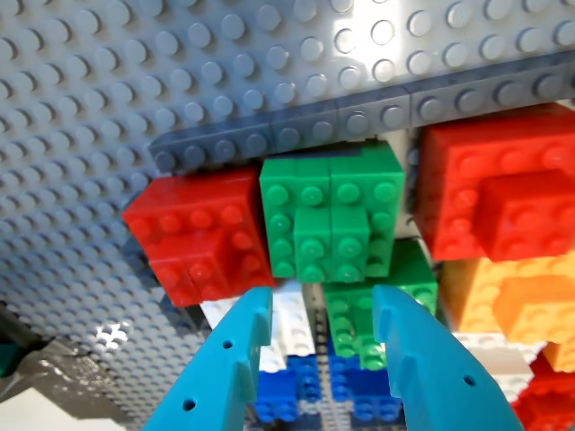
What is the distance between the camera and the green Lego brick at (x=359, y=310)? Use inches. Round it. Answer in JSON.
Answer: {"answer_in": 3}
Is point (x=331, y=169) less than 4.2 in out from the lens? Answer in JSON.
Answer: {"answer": true}
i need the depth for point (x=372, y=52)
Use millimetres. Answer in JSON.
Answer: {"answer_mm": 67}
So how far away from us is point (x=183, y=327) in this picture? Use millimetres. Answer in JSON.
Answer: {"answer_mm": 96}
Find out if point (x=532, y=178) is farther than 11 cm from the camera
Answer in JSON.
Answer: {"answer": false}
